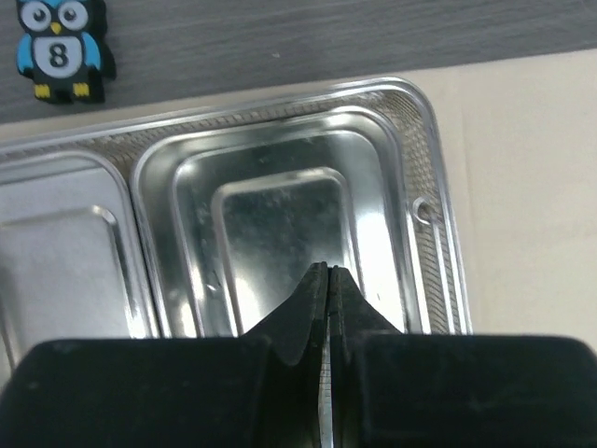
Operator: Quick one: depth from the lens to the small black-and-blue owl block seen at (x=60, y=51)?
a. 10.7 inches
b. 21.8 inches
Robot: a. 10.7 inches
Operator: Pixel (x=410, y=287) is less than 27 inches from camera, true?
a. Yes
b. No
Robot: a. Yes
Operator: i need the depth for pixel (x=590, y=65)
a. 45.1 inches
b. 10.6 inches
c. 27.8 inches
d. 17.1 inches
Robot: b. 10.6 inches
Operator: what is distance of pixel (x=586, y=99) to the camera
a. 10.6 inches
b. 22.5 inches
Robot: a. 10.6 inches
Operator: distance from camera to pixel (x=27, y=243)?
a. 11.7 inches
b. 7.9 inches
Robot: a. 11.7 inches
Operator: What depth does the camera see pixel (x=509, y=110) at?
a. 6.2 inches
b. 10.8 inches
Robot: b. 10.8 inches
